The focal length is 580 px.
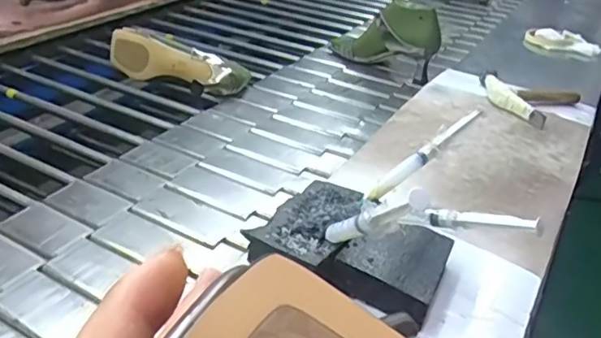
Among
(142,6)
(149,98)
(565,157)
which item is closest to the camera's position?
(565,157)

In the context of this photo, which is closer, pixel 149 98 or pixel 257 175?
pixel 257 175

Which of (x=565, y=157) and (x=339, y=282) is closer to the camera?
(x=339, y=282)

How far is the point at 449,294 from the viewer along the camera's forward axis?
0.522 meters

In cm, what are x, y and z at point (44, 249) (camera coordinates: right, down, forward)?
(-27.2, 8.6, 62.0)

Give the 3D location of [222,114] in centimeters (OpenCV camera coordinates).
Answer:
(-12.5, -8.9, 94.3)

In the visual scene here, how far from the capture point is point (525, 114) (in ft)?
2.791

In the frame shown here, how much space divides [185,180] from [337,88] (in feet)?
1.361

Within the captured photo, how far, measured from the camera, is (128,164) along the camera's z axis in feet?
2.569

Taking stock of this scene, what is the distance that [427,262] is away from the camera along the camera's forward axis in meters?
0.520

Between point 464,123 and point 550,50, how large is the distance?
0.725 metres

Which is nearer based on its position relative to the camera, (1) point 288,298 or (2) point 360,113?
(1) point 288,298

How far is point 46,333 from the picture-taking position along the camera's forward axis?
525 millimetres

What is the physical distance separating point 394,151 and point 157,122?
38.6cm

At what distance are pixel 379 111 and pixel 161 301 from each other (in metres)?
0.873

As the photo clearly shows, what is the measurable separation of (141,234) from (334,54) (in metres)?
0.691

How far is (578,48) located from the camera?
3.921 feet

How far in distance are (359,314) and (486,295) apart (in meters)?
0.386

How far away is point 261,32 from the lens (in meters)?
1.348

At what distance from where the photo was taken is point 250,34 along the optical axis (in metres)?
1.329

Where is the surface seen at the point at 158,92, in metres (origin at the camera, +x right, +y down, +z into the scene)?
(-0.242, -0.131, 0.995)

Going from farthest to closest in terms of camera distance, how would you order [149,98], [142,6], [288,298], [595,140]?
[595,140], [142,6], [149,98], [288,298]

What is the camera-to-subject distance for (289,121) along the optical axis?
937 mm
